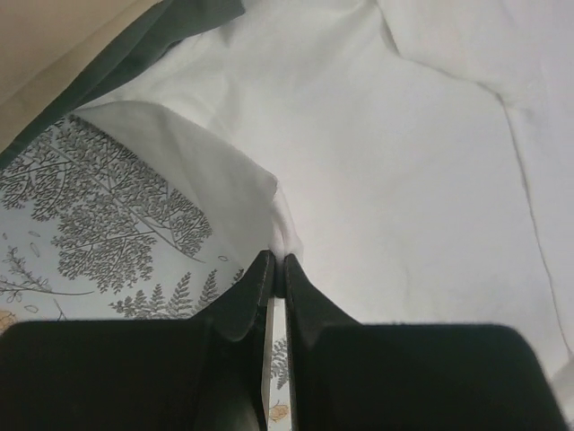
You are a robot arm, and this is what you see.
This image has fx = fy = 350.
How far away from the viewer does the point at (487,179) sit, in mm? 302 mm
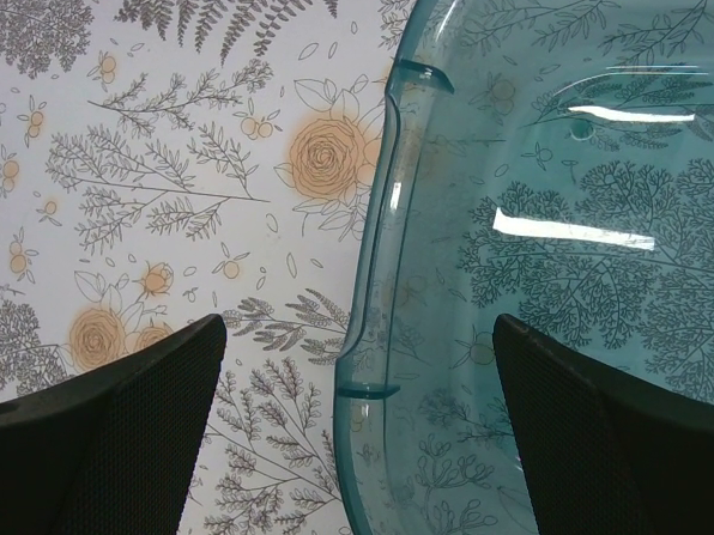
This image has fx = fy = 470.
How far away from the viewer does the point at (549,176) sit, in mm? 206 mm
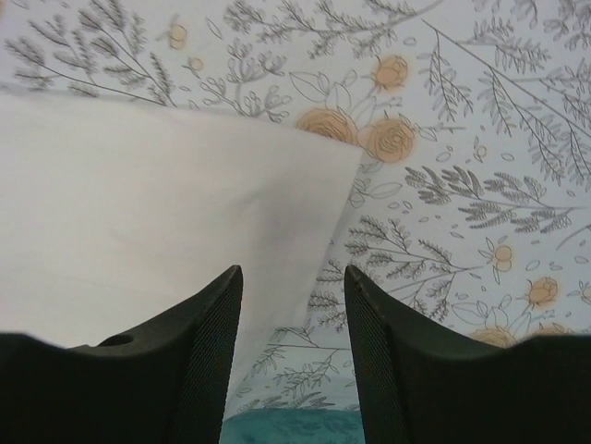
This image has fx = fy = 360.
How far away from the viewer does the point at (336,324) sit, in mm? 245 mm
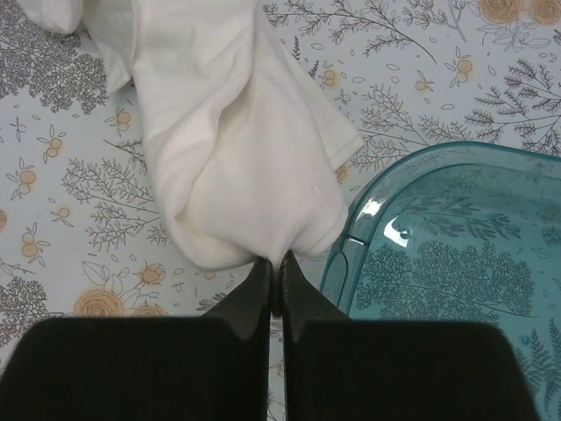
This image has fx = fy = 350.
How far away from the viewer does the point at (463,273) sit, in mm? 287 mm
